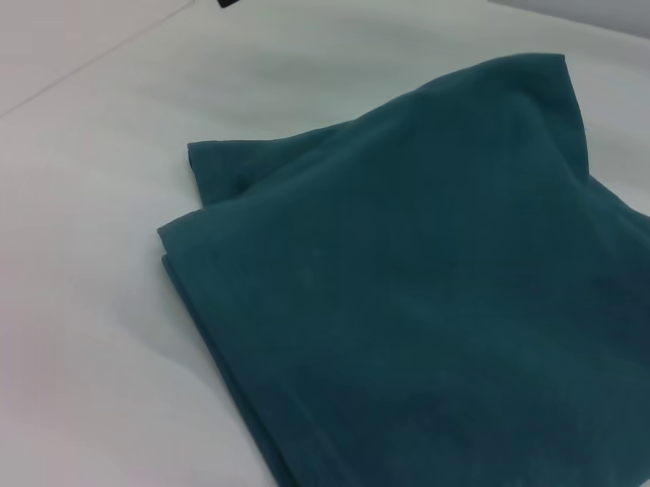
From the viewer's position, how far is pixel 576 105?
0.36 meters

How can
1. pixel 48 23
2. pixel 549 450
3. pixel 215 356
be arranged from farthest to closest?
pixel 48 23, pixel 215 356, pixel 549 450

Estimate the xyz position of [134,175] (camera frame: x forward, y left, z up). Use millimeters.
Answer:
(381, 113, 45)

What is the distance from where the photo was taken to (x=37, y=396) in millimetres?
259

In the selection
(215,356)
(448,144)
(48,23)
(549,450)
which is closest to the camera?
(549,450)

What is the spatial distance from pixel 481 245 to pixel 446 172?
0.04 metres

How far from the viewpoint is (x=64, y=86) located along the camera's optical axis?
45.3cm

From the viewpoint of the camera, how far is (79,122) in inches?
16.51

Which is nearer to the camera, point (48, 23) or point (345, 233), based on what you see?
point (345, 233)

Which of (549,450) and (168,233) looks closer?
(549,450)

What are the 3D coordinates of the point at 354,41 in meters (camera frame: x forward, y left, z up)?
(0.567, -0.033, 0.189)

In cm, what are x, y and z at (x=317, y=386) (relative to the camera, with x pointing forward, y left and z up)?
(25.2, 0.0, -5.6)

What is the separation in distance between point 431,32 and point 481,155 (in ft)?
1.04

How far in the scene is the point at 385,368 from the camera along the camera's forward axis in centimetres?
25.2

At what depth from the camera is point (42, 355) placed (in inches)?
10.82

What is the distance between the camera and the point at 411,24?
1.992 ft

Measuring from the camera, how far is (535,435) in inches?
9.23

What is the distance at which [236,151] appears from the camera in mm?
382

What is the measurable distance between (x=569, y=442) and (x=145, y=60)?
1.363ft

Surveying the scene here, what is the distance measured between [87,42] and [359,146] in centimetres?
30.3

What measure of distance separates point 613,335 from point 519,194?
0.08 meters

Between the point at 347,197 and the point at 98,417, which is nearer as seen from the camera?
the point at 98,417

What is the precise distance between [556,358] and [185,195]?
22.4 cm
